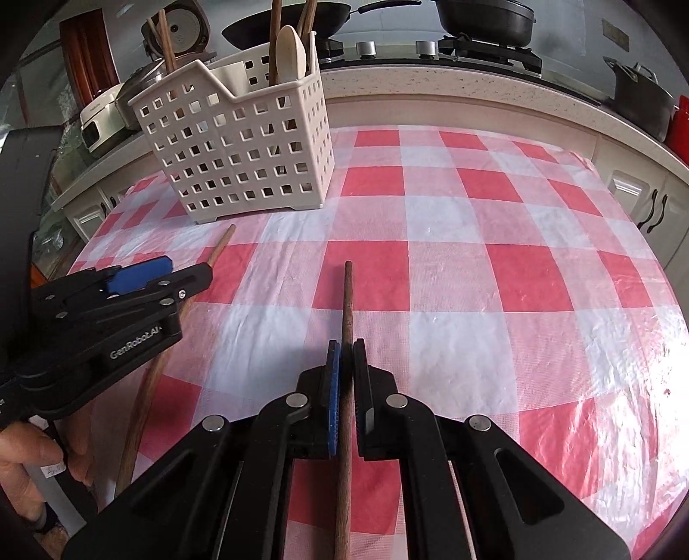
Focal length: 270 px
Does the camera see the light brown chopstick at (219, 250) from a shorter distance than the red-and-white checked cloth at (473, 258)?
no
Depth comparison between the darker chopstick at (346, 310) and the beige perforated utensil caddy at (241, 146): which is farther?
Farther: the beige perforated utensil caddy
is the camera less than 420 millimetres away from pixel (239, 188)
yes
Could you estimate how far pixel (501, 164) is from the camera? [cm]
Roughly 24.2 centimetres from the viewpoint.
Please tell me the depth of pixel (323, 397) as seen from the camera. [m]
The camera is 0.081 metres from pixel (323, 397).
